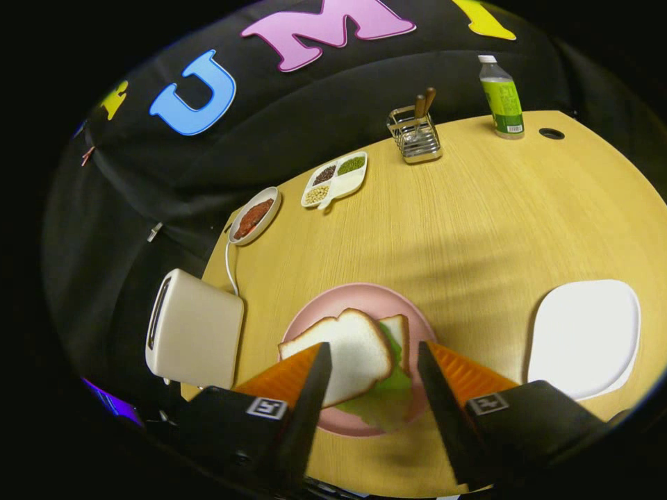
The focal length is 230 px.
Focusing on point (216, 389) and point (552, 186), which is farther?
point (552, 186)

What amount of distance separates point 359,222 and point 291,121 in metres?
0.43

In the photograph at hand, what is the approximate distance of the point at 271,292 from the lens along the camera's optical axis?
1.282 feet

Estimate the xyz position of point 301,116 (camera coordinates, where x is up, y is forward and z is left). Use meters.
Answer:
(0.414, 0.517, 0.107)

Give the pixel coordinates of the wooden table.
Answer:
(480,222)

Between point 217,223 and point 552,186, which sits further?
point 217,223

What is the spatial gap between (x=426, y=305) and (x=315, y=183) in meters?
0.41

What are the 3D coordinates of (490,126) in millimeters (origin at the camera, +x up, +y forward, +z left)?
(323, 336, -321)

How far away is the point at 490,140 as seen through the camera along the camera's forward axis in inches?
12.20

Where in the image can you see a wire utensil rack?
(415, 133)

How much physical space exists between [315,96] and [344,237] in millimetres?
448

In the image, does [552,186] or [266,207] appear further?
[266,207]

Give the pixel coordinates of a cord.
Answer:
[228, 268]

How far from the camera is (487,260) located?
20.7 cm

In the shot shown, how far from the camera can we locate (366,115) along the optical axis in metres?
0.50

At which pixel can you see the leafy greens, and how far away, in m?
[390,396], 0.165 m

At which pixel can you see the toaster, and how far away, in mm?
[196, 333], 296 mm

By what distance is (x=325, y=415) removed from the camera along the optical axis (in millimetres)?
185

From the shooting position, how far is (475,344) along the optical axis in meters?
0.17

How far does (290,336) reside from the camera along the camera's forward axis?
0.26 m

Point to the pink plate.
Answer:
(313, 315)

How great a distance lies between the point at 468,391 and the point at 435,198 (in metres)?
0.30

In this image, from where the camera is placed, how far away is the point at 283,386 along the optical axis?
91 mm
